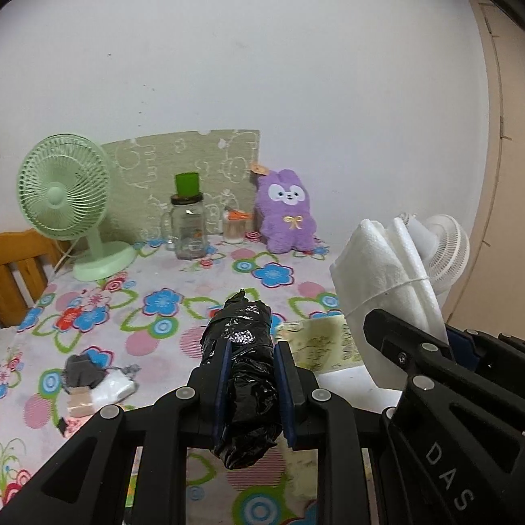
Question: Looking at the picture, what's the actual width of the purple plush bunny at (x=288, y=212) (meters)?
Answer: It's about 0.118 m across.

